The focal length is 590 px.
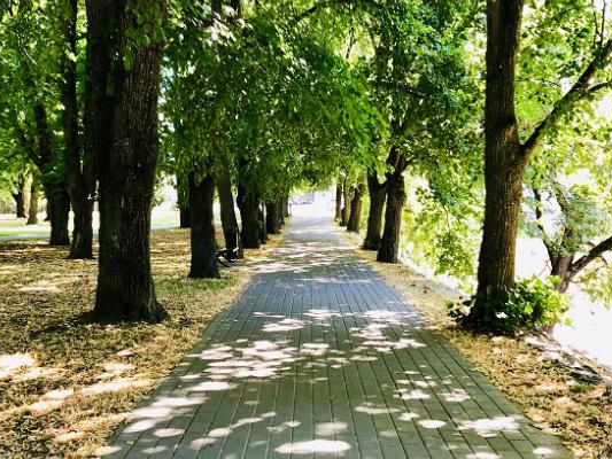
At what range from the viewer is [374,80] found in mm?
12857

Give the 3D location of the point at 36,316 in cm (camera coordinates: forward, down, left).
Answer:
(971, 141, 439)

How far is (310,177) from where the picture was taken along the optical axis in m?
29.5

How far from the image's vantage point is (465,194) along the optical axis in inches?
782

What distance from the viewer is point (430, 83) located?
39.4 feet

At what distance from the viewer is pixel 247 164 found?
19.8 meters

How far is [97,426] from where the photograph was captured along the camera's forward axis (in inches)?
199

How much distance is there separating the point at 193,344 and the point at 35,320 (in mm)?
3007

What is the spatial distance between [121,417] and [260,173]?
1415cm

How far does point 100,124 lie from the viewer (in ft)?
29.9

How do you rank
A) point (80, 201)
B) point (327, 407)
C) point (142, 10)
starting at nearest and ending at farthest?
point (327, 407)
point (142, 10)
point (80, 201)

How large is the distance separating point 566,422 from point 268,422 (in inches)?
105

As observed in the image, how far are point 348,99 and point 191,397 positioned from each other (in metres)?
5.52

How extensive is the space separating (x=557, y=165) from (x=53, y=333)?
41.6 feet

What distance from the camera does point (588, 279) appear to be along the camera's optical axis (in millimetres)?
20430

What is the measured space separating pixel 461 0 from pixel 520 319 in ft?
20.6

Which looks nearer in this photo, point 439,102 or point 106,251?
point 106,251

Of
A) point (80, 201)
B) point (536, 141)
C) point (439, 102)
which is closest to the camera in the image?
point (536, 141)

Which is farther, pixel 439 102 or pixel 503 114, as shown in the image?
pixel 439 102

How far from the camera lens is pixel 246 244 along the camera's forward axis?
2397cm

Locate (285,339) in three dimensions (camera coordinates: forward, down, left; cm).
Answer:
(838, 155, 29)

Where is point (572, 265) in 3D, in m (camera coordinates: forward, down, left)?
(20.02, 1.24, -9.10)

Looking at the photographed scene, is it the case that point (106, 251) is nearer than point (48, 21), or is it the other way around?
point (106, 251)
